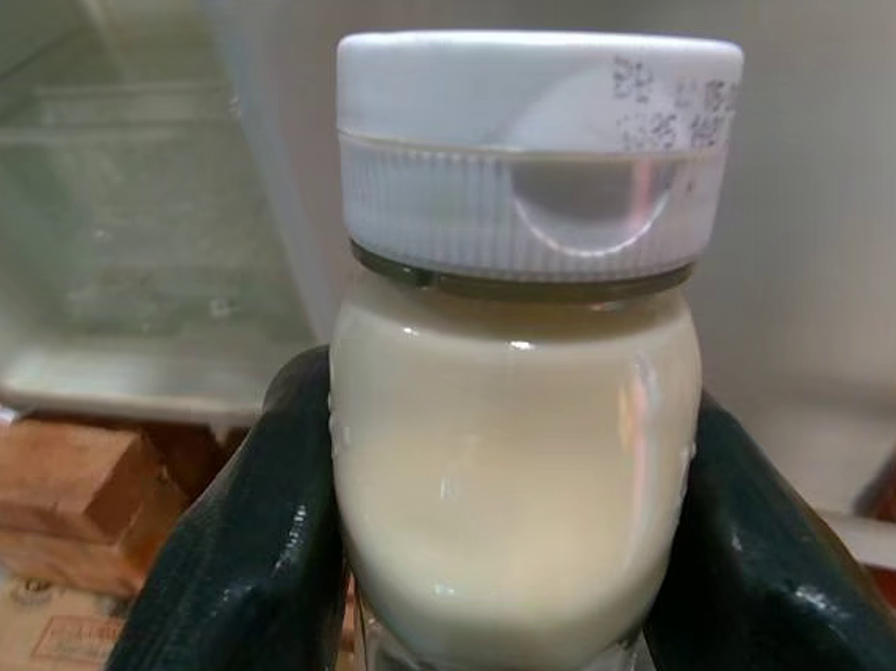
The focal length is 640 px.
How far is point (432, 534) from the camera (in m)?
0.06
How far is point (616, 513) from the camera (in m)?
0.06
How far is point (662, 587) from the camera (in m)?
0.07
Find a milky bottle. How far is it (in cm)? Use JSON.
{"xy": [526, 524], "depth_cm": 5.9}
